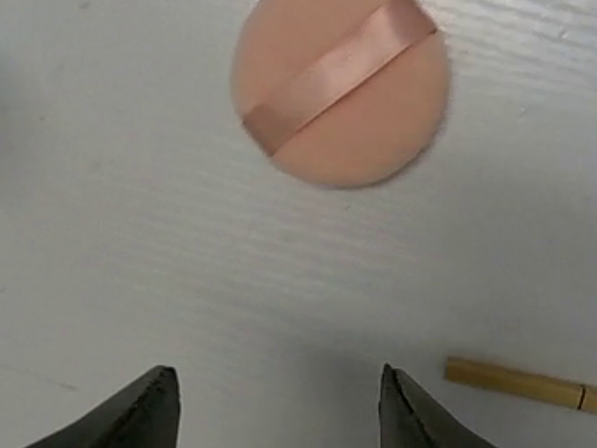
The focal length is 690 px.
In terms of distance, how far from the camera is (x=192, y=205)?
8.68 inches

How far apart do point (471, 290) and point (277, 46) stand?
8.9 cm

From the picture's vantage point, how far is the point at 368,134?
0.20 metres

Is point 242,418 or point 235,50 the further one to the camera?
point 242,418

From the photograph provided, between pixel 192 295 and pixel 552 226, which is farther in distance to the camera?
pixel 192 295

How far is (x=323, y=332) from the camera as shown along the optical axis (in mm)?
217

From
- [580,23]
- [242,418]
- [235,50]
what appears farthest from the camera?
[242,418]

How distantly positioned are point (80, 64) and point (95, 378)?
10.6 cm

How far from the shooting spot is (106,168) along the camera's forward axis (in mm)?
225

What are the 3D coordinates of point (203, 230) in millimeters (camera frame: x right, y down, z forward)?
(-30, 2, 221)

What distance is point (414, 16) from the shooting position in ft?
0.62

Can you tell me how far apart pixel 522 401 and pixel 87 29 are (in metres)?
0.17

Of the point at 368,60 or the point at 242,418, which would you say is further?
the point at 242,418

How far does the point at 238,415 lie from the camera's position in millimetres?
229

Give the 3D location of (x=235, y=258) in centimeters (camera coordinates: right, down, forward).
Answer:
(-2.0, 1.1, 22.0)

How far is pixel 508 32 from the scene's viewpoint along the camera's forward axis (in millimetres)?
189

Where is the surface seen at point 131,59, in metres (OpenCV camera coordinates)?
(-0.051, -0.049, 0.217)

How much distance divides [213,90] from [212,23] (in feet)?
0.06

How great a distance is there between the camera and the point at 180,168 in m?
0.22

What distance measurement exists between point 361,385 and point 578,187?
0.09 m

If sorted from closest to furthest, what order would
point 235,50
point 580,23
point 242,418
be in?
1. point 580,23
2. point 235,50
3. point 242,418

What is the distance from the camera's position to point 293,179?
0.21m

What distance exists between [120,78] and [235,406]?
0.11m
